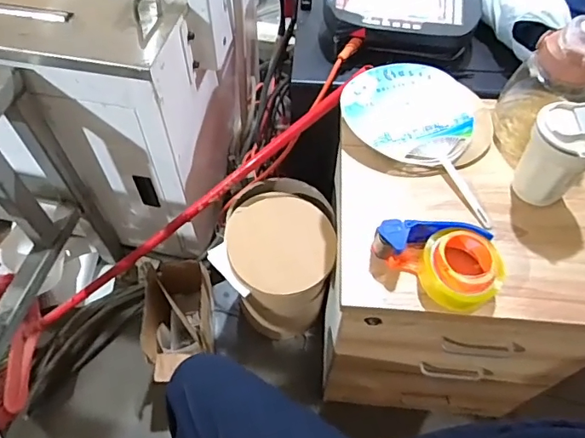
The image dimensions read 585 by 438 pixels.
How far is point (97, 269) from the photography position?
1236 mm

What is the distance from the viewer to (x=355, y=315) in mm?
688

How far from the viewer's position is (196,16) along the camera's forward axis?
2.639 ft

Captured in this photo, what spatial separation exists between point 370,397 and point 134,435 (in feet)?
1.652

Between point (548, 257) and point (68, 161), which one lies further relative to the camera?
point (68, 161)

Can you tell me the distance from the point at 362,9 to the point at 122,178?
0.577 m

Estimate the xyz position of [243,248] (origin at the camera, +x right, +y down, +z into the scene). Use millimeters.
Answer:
(-93, 51, 905)

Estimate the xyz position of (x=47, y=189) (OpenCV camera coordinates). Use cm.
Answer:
(-52.8, -6.6, 100.8)

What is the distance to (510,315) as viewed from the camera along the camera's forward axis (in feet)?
2.151

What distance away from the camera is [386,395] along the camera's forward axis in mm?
1013

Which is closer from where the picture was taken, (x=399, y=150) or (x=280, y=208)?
(x=399, y=150)

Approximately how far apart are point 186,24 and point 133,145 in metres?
0.246

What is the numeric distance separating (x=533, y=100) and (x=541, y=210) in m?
0.205

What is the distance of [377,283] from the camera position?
0.674 m

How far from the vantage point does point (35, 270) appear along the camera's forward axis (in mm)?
910

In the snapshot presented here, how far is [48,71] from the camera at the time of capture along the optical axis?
734 millimetres

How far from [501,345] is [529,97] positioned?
1.336 ft

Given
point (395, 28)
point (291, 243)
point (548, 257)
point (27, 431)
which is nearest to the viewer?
point (548, 257)

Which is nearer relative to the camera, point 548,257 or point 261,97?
point 548,257

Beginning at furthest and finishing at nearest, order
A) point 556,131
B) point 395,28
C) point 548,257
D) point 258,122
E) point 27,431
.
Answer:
1. point 258,122
2. point 27,431
3. point 395,28
4. point 548,257
5. point 556,131

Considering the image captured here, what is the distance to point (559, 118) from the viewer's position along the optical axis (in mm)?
627

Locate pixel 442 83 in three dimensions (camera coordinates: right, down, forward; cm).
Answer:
(26.2, -24.0, 82.9)

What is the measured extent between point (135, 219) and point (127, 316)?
0.240m
